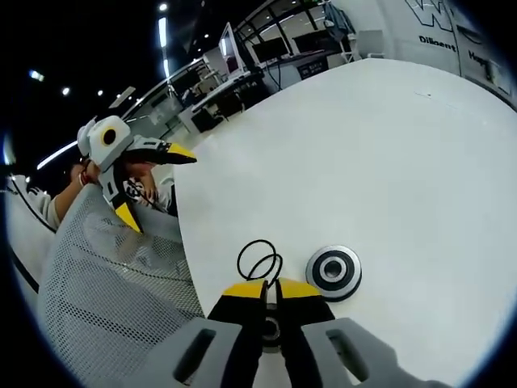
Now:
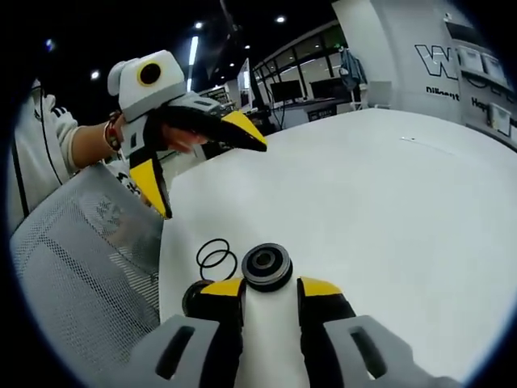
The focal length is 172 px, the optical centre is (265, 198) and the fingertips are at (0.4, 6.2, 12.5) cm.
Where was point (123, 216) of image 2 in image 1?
[127, 233]
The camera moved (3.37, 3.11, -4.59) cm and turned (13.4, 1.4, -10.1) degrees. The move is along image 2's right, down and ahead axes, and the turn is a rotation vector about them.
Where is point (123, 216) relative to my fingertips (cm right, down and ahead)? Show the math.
In image 1: (127, 233)
Lens distortion: significant, but it mostly cancels in the depth
With the camera's turn undone = (127, 233) rotated by (-13.4, -1.4, 10.1) degrees = (103, 251)
Parallax in y = 251 - 216 = 35 px
Pixels from centre = 251 - 198 = 53 px
Depth = (focal length * move down - pixels from centre * move ahead) / parallax = (172 * 3.11 - 53 * (-4.59)) / 35 = (534.92 - (-243.27)) / 35 = 778.19 / 35 = 22.2 cm
Right of the camera ≈ -24.9 cm
Down from the camera ≈ 3.1 cm
Offset = (right, down, depth) - fingertips = (-24.9, 3.1, 22.2) - (0.4, 6.2, 12.5) = (-25.3, -3.1, 9.7) cm
Between the fingers? no
